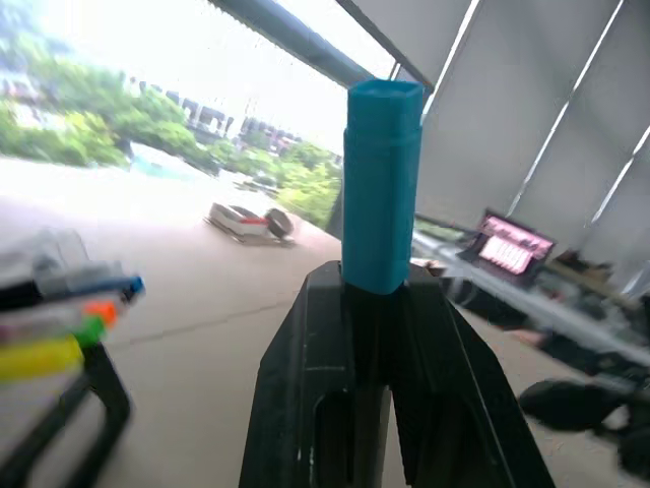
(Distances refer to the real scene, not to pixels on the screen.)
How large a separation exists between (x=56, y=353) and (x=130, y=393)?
121 mm

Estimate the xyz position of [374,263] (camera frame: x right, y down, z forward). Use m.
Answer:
(0.009, 0.003, 0.073)

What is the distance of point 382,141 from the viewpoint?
0.066 m

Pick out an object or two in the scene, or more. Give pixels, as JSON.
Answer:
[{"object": "lit laptop screen", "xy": [516, 250]}]

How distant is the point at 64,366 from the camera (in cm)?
12.9

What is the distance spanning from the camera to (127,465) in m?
0.193

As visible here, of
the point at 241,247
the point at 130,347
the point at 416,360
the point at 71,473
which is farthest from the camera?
the point at 241,247

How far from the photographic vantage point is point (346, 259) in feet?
0.249

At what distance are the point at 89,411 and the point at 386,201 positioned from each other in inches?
8.46

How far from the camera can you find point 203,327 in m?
0.335

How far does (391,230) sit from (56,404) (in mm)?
205

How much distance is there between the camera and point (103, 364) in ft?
0.651

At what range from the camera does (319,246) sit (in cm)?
75.0

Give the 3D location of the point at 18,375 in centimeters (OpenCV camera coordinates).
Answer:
(-9.7, 4.1, 12.6)

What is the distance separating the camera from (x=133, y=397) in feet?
0.762

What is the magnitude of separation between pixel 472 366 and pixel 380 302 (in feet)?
0.063

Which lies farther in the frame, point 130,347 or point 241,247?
point 241,247
